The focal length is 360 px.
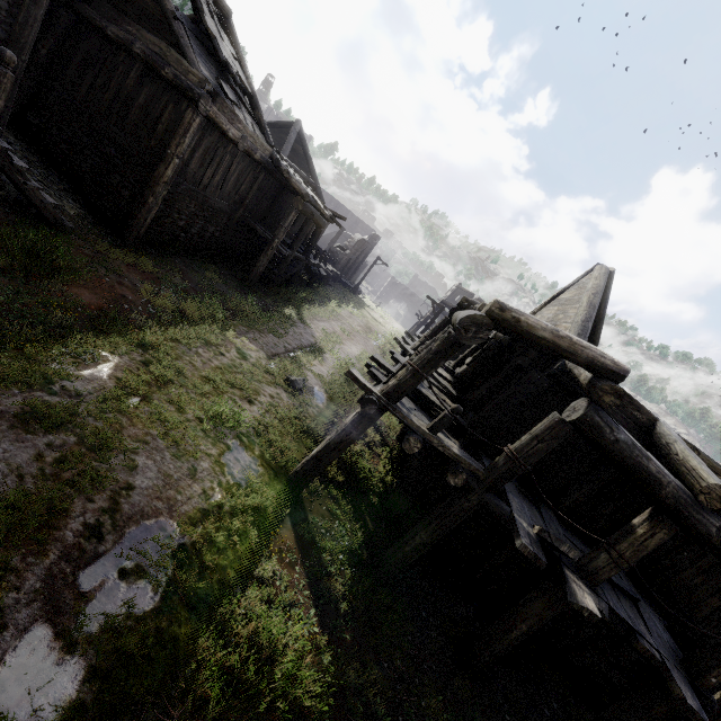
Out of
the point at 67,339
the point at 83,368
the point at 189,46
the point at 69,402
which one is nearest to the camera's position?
the point at 69,402

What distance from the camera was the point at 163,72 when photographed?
10.7 metres

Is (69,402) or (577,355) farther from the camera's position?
(577,355)

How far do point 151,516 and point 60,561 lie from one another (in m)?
1.09

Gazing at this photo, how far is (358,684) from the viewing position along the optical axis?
5156 millimetres

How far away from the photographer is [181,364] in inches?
313

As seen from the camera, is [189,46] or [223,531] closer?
[223,531]

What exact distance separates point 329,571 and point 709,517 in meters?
6.25

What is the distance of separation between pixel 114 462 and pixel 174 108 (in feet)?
35.8

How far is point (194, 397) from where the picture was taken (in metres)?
7.48

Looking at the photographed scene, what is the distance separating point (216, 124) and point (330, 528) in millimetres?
12706

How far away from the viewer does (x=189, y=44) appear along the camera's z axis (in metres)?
10.8

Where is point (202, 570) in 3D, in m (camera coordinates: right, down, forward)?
(-2.05, 2.72, 4.67)

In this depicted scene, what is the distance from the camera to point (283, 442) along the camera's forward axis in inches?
326

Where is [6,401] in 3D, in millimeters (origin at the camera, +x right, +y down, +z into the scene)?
(-4634, 538, 4715)

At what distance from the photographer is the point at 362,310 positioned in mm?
32281

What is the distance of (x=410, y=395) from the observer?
8648mm

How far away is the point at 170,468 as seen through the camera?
559 centimetres

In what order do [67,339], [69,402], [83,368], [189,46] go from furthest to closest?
[189,46], [67,339], [83,368], [69,402]

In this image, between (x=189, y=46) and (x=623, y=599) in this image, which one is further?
(x=189, y=46)

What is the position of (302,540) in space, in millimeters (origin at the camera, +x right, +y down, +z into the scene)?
(-1070, 3314, 6648)

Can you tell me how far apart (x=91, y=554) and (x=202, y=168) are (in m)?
12.6

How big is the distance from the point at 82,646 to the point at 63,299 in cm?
680
